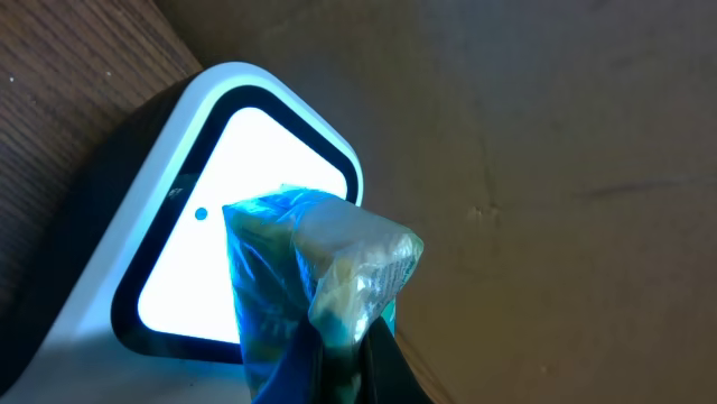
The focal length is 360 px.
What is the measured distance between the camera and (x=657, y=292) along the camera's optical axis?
0.221 meters

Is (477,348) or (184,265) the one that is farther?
(477,348)

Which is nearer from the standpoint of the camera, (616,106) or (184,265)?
(184,265)

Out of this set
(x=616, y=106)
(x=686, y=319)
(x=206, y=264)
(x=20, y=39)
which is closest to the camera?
(x=206, y=264)

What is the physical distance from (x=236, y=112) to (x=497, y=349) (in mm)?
318

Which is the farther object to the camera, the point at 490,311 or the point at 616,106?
the point at 490,311

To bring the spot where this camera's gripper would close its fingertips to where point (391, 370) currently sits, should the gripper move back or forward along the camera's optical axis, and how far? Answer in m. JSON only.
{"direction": "back", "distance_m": 0.030}

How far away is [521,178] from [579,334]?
0.516ft

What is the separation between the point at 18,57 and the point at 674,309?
14.23 inches

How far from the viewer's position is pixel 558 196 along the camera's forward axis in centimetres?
19.9

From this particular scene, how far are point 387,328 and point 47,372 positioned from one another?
0.081 meters

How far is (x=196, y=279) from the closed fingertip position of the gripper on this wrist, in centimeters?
4.9

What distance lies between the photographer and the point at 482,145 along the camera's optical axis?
19.5 centimetres

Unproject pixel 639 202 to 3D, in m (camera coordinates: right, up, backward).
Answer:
(0.146, -0.001, -0.185)

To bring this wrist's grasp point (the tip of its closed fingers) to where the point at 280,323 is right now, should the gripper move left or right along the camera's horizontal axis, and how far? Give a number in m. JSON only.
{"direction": "left", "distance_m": 0.020}

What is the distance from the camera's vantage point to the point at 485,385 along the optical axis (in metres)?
0.384

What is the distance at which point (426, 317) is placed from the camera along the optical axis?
33.2 cm

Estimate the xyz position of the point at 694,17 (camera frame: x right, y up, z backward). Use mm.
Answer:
(123, 66, -131)

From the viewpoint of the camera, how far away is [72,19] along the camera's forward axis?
155 millimetres

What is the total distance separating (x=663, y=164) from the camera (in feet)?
0.554

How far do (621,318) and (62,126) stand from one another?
1.106 feet

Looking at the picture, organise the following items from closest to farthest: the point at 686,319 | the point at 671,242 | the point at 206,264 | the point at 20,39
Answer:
the point at 206,264, the point at 20,39, the point at 671,242, the point at 686,319

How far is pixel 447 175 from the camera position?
0.217 meters

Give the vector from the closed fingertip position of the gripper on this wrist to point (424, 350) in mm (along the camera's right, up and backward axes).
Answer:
(72, -122, -283)

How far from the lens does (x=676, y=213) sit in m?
0.183

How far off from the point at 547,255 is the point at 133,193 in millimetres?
230

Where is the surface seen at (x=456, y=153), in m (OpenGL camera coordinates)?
(0.057, 0.026, -0.204)
